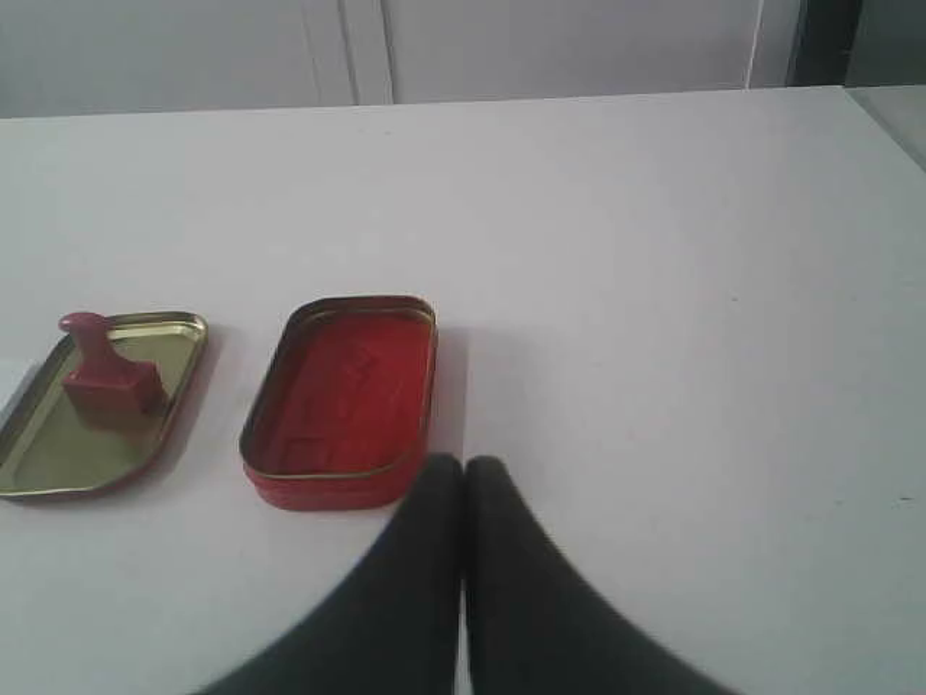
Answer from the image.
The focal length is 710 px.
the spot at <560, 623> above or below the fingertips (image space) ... below
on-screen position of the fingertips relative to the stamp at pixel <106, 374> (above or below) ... below
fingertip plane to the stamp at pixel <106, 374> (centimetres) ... 24.9
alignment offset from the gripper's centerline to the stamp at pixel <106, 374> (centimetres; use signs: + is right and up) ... (-18.6, -9.2)
